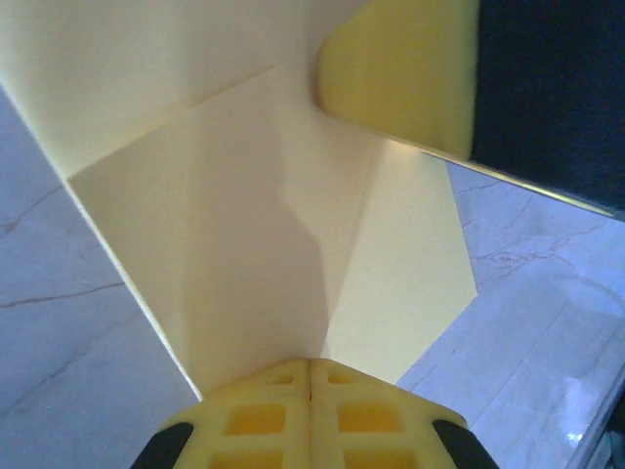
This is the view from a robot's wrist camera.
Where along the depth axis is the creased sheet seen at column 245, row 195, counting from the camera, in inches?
3.2 inches.
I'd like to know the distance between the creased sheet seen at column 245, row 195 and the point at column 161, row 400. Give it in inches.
1.7 inches.
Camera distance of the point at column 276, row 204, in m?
0.086 meters.
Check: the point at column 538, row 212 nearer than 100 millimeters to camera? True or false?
False.
